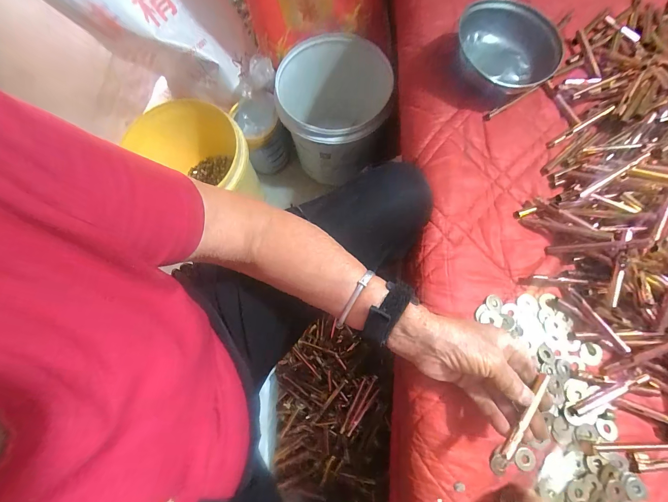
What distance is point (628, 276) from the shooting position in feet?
1.07

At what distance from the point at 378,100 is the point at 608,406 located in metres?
0.82

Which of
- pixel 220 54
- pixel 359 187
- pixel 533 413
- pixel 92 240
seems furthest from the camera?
pixel 220 54

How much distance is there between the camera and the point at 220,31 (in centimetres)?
101.7

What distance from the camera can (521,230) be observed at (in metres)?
0.38

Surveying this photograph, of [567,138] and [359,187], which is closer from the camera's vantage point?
[359,187]

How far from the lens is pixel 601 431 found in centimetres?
32.3

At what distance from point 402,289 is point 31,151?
277 mm

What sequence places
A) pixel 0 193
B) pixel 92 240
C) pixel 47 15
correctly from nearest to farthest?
pixel 0 193 → pixel 92 240 → pixel 47 15

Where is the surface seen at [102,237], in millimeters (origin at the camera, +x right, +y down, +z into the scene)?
(-146, -8, 189)

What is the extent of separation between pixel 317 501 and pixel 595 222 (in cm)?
71.3

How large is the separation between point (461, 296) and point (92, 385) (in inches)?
13.72

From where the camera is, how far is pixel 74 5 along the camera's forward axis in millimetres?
641

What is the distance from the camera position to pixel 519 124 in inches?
16.22

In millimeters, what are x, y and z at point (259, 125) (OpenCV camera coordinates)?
(-213, -361, 864)

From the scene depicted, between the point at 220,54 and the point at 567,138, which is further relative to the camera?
the point at 220,54

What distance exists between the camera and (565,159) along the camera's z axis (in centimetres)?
39.4

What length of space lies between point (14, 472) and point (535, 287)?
460 mm

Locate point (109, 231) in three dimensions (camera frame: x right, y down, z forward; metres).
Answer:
(-0.145, -0.012, 0.194)

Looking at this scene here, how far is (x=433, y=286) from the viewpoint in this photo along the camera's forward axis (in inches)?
14.45

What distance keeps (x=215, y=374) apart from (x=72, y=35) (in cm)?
143.2

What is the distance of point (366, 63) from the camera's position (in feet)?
2.43

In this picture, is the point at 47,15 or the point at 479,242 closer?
the point at 479,242
